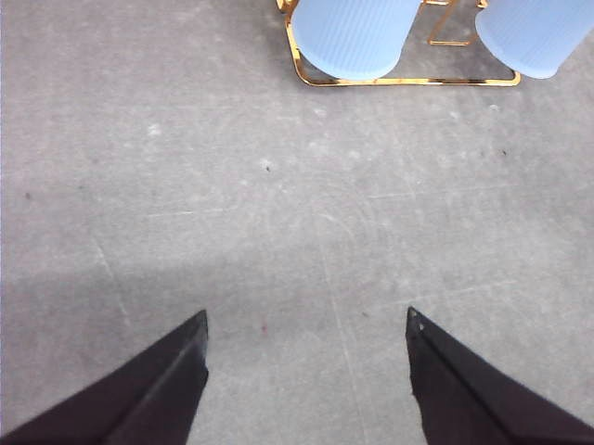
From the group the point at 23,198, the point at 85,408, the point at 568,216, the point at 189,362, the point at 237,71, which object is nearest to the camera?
the point at 85,408

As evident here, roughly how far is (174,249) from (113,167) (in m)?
0.067

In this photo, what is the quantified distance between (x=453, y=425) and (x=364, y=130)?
0.905ft

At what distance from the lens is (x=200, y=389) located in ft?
0.368

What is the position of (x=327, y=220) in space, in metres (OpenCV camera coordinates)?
(0.013, -0.001, 0.301)

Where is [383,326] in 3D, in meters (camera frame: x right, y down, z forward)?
(0.050, 0.071, 0.284)

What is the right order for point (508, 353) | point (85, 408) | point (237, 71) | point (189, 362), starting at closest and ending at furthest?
1. point (85, 408)
2. point (189, 362)
3. point (508, 353)
4. point (237, 71)

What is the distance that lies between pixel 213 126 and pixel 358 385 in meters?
0.201

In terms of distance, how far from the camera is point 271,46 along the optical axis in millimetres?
345

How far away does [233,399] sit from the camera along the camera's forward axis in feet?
0.793

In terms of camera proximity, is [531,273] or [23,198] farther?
[531,273]

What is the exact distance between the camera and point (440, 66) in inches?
15.55

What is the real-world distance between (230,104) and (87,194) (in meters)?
0.118

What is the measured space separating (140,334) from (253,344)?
6.5 centimetres

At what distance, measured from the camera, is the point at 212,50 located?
326 mm

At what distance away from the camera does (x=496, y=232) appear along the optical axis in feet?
1.122

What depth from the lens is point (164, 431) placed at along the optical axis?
0.092 m

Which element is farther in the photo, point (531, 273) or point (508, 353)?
point (531, 273)

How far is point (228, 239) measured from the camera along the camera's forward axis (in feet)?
0.901

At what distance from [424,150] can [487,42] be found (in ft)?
0.339

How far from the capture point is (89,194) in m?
0.260

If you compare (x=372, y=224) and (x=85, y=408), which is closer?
(x=85, y=408)

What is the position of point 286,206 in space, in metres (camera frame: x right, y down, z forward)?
(-0.016, -0.011, 0.296)
